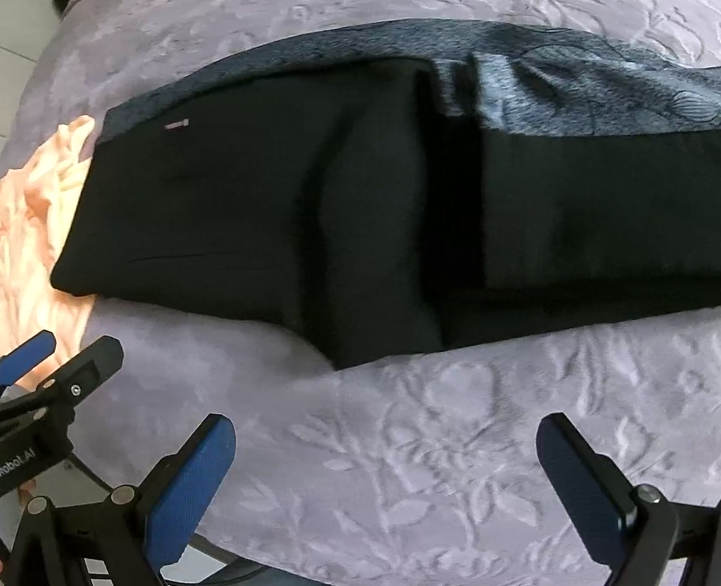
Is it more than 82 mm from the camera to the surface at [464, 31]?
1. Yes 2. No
1
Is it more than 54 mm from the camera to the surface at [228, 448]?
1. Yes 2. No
1
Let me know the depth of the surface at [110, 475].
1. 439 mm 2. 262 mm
2
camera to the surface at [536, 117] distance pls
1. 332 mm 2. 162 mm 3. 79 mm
2
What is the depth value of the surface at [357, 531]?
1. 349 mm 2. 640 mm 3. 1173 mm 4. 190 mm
4
